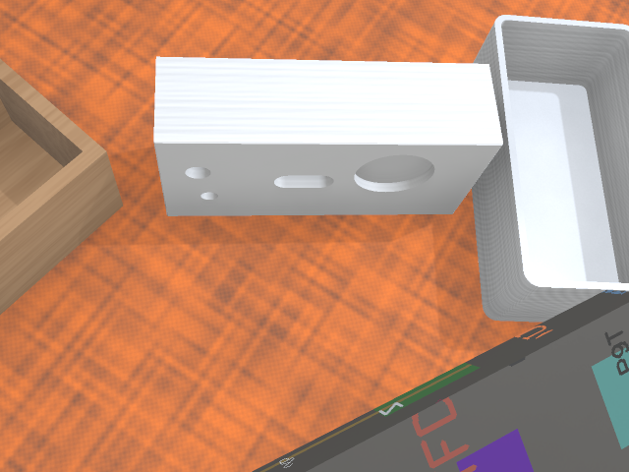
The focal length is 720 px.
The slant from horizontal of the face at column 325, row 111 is 0°.
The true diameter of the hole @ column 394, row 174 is 33 millimeters.
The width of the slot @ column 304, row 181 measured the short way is 11 millimeters.
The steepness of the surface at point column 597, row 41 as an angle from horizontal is 90°.
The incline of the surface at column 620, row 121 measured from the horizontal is 90°.
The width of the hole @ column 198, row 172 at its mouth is 10 millimeters.
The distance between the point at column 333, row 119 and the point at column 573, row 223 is 138 millimeters.
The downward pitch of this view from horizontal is 67°.
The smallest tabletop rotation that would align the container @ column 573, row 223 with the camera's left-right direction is 90°.
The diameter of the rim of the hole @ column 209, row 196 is 7 millimeters.
